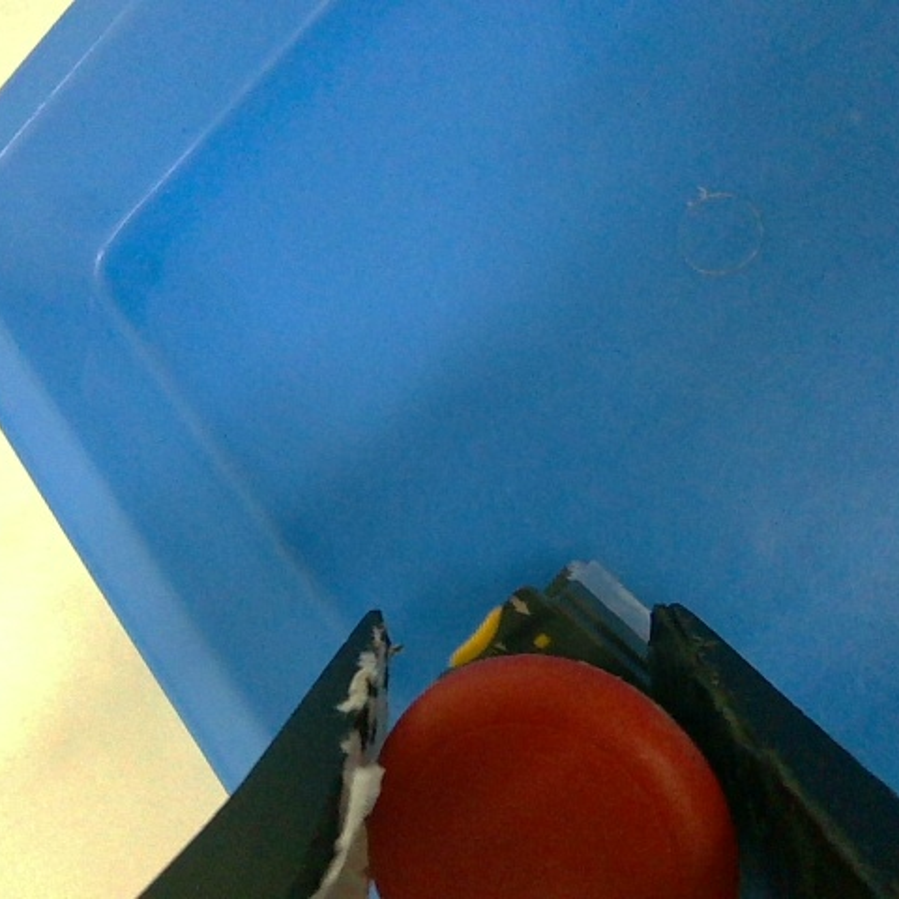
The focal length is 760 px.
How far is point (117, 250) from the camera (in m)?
0.189
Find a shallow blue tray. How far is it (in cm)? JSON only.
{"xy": [347, 308], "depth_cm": 16.9}
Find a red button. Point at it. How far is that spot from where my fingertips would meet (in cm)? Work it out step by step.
Where the fingertips would meet: at (523, 638), depth: about 10.0 cm
Red button: at (542, 781), depth: about 7.4 cm
Forward = object depth - fingertip depth = 7.4 - 10.0 = -2.6 cm
Right of the fingertips: about 0.0 cm
Down from the fingertips: about 0.8 cm
Total distance = sqrt(forward^2 + right^2 + down^2) = sqrt((-2.6)^2 + 0.0^2 + 0.8^2) = 2.7 cm
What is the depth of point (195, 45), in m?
0.171
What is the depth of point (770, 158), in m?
0.146
